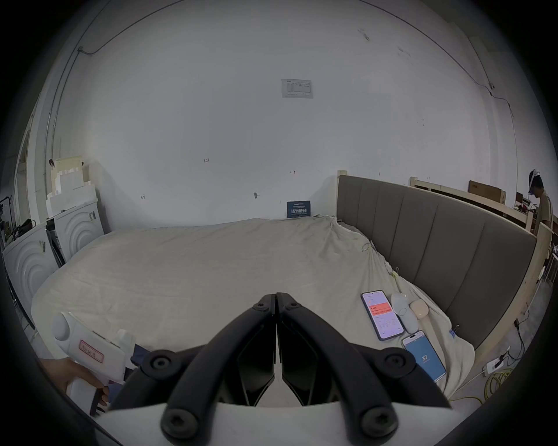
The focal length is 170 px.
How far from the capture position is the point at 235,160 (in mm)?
1076

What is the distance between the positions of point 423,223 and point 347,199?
58.9 cm

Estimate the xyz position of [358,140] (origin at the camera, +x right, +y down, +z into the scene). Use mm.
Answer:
(609, -639, 1079)

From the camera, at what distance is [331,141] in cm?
107.7

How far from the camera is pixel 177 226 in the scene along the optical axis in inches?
46.88

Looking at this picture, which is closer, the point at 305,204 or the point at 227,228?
the point at 227,228

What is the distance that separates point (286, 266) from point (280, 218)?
26.21 inches

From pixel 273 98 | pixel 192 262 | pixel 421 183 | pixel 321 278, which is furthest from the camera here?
pixel 421 183

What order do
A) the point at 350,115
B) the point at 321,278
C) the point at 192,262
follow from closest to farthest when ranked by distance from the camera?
the point at 321,278, the point at 192,262, the point at 350,115

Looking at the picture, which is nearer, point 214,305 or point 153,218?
point 214,305

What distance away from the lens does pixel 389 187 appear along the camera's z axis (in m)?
0.55

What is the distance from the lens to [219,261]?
0.65 metres

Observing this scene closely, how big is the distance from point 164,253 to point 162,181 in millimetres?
691

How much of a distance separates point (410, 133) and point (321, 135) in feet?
3.02

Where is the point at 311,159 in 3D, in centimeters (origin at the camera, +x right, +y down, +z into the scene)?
(23.4, -46.0, 111.2)

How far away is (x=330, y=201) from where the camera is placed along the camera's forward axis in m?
1.22

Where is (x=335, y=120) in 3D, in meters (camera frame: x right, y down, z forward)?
(0.416, -0.765, 1.022)

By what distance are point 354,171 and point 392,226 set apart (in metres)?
0.76

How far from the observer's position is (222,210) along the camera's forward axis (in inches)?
46.43

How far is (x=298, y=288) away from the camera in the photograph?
490 millimetres

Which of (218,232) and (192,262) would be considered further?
(218,232)

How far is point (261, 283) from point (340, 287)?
0.25 metres

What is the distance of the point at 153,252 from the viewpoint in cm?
69.8
